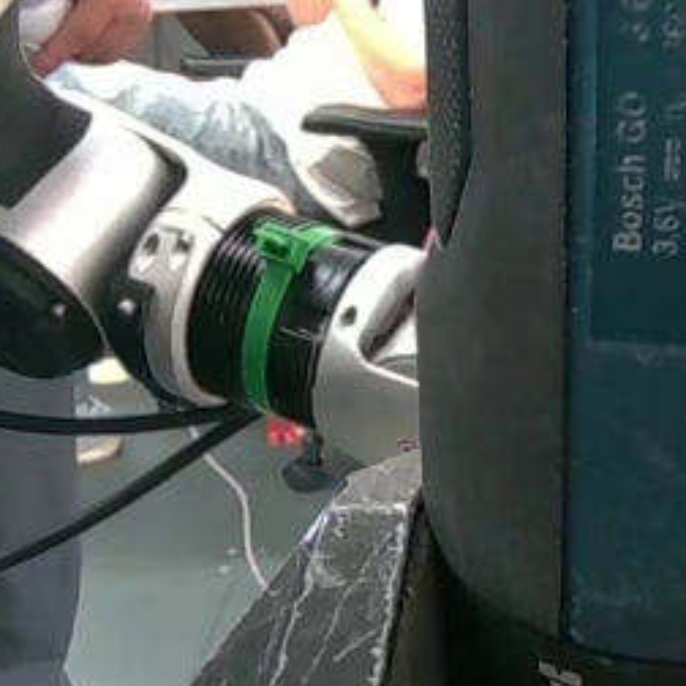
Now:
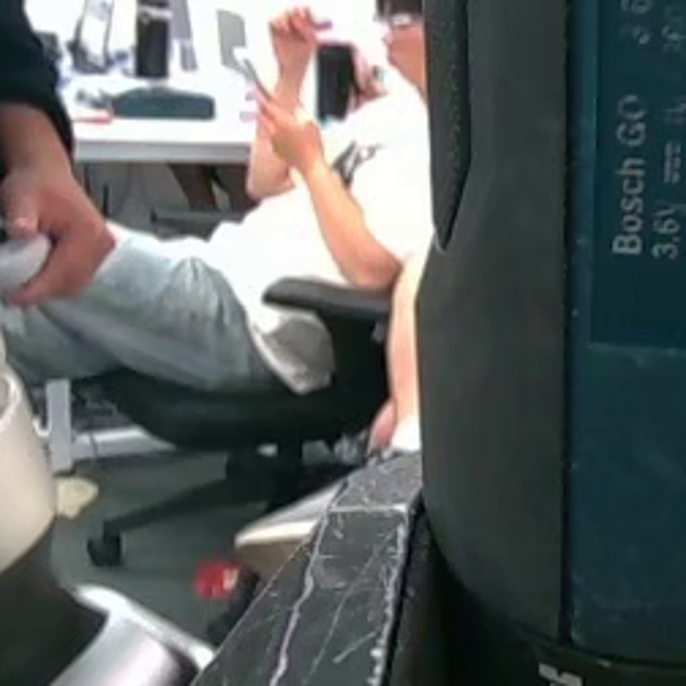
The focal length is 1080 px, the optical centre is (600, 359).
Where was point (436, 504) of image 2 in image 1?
on the gripper
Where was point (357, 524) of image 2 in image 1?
on the gripper
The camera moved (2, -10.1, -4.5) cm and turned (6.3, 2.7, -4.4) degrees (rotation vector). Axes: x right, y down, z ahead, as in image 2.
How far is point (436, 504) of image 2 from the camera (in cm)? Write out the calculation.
Same point in image 1: it moves with the camera, so can't triangulate
Estimated depth ≈ 7.6 cm
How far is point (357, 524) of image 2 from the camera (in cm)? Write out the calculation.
Same point in image 1: it moves with the camera, so can't triangulate
Estimated depth ≈ 8.0 cm
